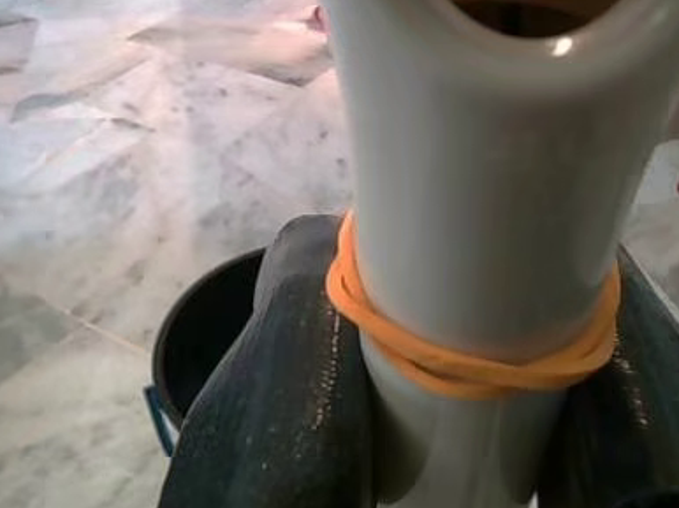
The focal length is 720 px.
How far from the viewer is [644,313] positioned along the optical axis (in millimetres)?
74

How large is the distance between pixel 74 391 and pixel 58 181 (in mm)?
528

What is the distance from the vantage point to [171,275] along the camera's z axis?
46.85 inches

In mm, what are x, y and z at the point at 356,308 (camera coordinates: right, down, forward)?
(2, 5, 61)

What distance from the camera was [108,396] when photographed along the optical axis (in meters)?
1.022

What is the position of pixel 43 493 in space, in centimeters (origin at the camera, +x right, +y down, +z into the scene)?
(-36.2, 29.3, 93.3)

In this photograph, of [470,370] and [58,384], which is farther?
[58,384]

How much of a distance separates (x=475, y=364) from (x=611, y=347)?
14 millimetres

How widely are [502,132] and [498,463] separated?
33 millimetres

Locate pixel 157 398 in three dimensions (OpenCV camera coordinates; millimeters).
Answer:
(-170, 135, 700)

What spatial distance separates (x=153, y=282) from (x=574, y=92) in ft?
3.857

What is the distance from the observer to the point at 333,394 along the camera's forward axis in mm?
63

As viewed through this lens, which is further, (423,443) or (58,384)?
(58,384)

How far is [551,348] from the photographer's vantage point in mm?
59

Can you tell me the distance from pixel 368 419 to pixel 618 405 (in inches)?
0.91

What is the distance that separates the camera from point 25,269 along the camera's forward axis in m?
1.228

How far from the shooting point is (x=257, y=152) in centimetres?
143.3

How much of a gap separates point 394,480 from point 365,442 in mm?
12

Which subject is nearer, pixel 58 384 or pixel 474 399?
pixel 474 399

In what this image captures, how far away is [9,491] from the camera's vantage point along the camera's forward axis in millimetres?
940

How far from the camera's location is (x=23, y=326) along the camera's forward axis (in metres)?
1.135
